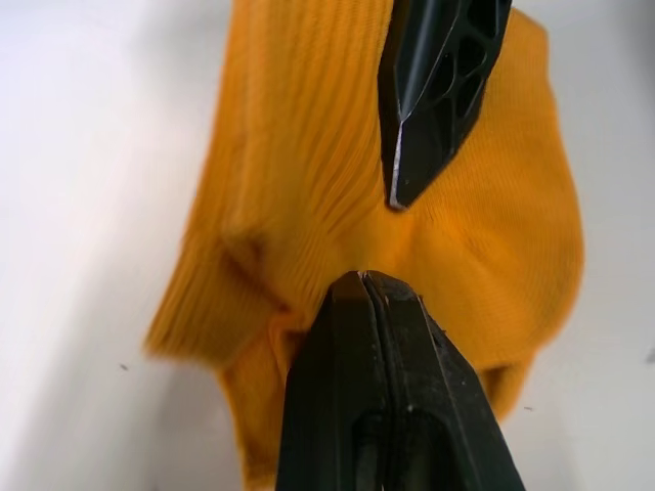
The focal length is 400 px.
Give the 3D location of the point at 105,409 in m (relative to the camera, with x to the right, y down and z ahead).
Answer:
(-0.056, 0.042, 0.101)

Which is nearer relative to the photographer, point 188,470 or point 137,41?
point 188,470

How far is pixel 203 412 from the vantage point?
9.2 centimetres

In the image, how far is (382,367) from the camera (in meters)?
0.062

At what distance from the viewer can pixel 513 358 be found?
0.098 metres

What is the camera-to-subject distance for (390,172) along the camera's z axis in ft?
0.327

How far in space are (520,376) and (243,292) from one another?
0.239 feet

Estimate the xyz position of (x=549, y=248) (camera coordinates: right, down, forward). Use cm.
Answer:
(6.0, 0.2, 10.9)

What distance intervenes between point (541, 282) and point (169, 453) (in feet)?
0.337

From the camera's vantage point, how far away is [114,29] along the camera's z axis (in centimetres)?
16.5

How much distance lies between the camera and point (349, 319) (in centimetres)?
7.0

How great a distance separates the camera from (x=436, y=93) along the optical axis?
0.092m

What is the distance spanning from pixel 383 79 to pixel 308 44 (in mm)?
19

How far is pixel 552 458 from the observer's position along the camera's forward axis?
100 millimetres

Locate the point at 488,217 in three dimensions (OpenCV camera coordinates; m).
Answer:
(0.044, -0.007, 0.112)

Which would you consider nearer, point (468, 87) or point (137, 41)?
point (468, 87)

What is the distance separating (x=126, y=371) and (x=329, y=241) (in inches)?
2.52

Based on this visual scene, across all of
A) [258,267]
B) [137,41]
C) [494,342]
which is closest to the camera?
[258,267]

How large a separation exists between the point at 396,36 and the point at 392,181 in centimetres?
3.2

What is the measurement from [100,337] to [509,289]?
0.109 meters

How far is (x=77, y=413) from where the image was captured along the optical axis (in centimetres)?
10.1

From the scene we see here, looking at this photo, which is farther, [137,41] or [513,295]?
[137,41]

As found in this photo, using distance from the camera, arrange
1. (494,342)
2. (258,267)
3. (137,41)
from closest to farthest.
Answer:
1. (258,267)
2. (494,342)
3. (137,41)
